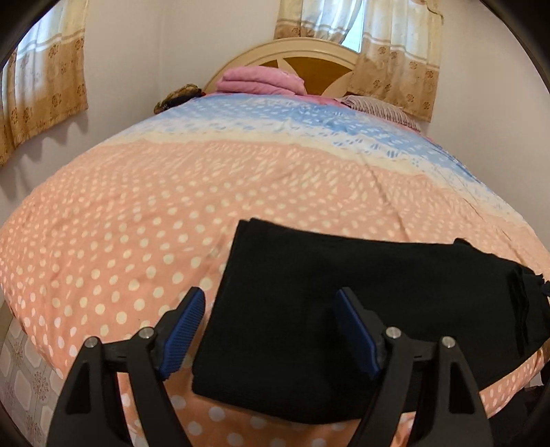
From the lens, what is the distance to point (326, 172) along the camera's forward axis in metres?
0.313

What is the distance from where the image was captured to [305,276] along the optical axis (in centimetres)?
13.7

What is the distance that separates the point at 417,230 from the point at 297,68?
1.742m

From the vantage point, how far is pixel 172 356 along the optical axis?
0.215 feet

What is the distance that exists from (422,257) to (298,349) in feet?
0.457

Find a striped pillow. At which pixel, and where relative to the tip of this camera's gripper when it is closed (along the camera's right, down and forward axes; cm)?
[378, 107], offset (83.1, -100.0, 108.5)

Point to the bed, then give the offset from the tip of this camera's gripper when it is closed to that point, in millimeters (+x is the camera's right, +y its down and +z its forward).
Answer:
(172, 206), offset (-104, -66, 81)

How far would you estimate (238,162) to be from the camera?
1.026ft

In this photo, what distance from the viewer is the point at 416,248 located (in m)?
0.163

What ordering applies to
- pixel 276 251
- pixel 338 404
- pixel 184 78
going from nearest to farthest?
pixel 338 404
pixel 276 251
pixel 184 78

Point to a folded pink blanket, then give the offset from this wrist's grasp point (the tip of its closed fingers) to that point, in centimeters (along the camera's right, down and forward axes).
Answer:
(261, 79), offset (-4.4, -105.4, 97.9)

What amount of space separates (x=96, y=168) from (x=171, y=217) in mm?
267

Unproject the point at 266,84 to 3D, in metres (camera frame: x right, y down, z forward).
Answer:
(-0.010, -0.980, 1.122)

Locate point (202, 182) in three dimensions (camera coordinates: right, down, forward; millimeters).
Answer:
(-85, -69, 260)

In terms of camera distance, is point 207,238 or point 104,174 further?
point 104,174

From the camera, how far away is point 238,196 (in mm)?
238

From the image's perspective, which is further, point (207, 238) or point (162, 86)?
point (162, 86)

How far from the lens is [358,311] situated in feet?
0.285

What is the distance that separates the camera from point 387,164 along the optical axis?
1.269 ft

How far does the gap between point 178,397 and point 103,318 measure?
8.3cm
